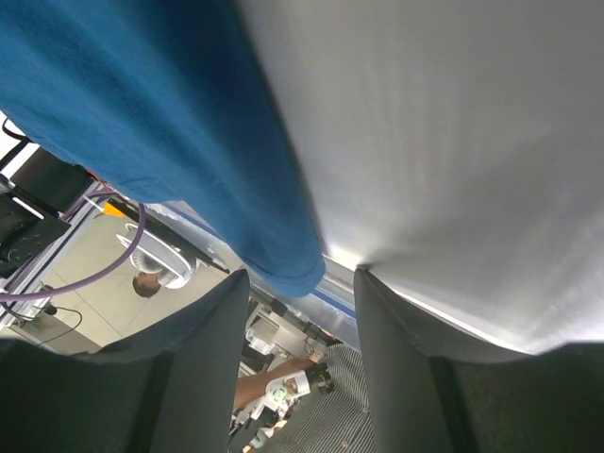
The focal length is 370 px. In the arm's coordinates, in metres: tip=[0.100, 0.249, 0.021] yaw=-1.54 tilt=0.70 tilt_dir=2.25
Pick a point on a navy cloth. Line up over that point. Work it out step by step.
Navy cloth: at (143, 92)
Going straight down, the gripper lands at: (300, 274)
Gap right in the image ≈ -0.052 m
Gap up in the image ≈ 0.069 m
Image right, in the arm's axes = (cos(yaw), sin(yaw)) = (cos(-1.54), sin(-1.54)) = (0.031, -1.000)
Image up, in the arm's axes = (-sin(yaw), cos(yaw)) = (1.000, 0.031)
Move = gap right × image right + gap up × image up = -0.052 × (0.031, -1.000) + 0.069 × (1.000, 0.031) = (0.067, 0.054) m
Target = tip + move = (0.100, 0.249) + (0.067, 0.054) = (0.167, 0.303) m
Distance to move = √(0.067² + 0.054²) = 0.086 m
Lined up before moving (within 0.02 m)? 0.086 ≥ 0.02, so no
